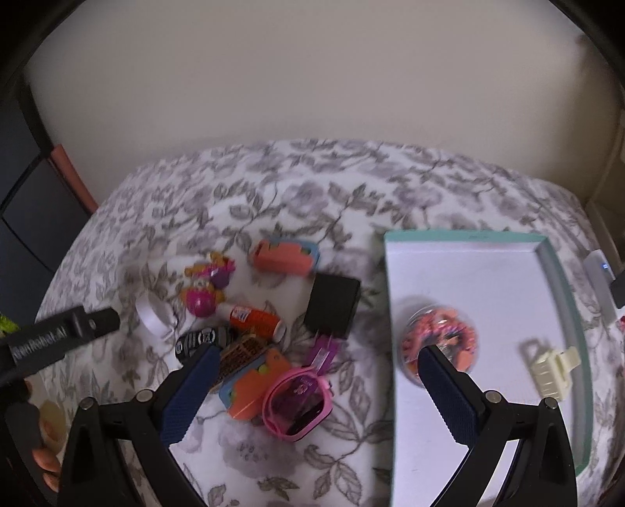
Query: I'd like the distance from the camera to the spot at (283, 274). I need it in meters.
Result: 0.261 meters.
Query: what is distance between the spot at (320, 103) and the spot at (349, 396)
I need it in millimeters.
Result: 472 millimeters.
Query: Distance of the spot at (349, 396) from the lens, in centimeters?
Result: 18.4 centimeters.
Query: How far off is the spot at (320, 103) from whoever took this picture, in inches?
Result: 14.8 inches.
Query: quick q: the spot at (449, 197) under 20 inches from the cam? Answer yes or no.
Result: Yes.
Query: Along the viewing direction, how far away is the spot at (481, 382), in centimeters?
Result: 16.3 centimeters.
